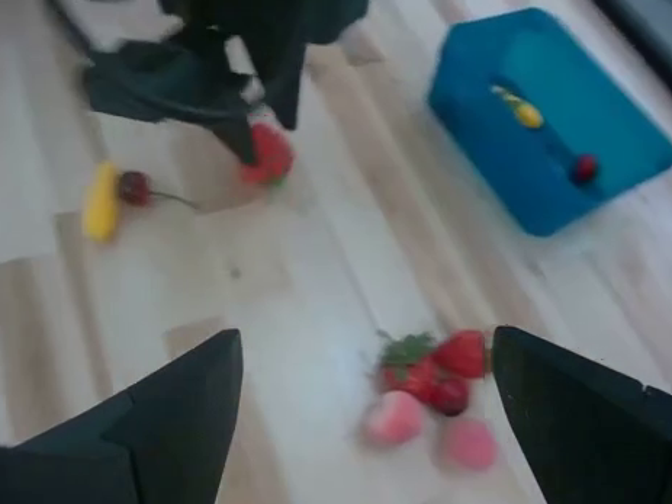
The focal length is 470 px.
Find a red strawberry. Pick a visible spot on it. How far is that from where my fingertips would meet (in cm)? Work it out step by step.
Where the fingertips would meet: at (369, 345), depth ≈ 10.9 cm
Red strawberry: at (459, 355), depth ≈ 30.0 cm
Forward = object depth - fingertip depth = 30.0 - 10.9 = 19.1 cm
Right of the fingertips ≈ 7.6 cm
Down from the fingertips ≈ 3.9 cm
Distance = sqrt(forward^2 + right^2 + down^2) = sqrt(19.1^2 + 7.6^2 + 3.9^2) = 20.9 cm
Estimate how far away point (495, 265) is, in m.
0.36
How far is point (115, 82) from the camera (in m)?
0.21
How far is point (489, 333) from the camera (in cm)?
33.7
